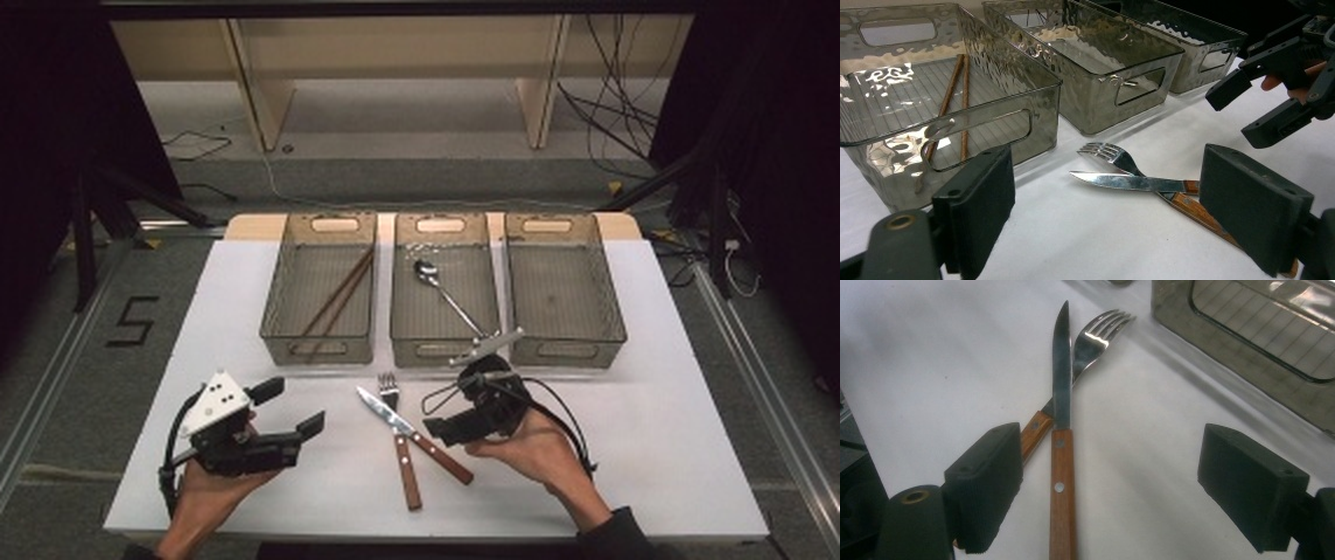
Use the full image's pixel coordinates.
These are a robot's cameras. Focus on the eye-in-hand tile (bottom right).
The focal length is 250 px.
Is the surface at x=875, y=366 or is the knife seen at x=1062, y=449 the farther one from the camera?
the surface at x=875, y=366
Which is nearest the camera out of the fork seen at x=1092, y=339 and the surface at x=1167, y=548?
the surface at x=1167, y=548
How much distance separates the camera from the surface at x=931, y=480?
7.2 inches
what depth is the surface at x=1200, y=542 at
5.5 inches
Range to the surface at x=1041, y=346?
8.1 inches
Could you check which is nearer to the camera, the surface at x=1046, y=448 or the surface at x=1007, y=496?
the surface at x=1007, y=496
Distance of the knife seen at x=1062, y=449 relative to the fork seen at x=1092, y=339?
3.2 inches
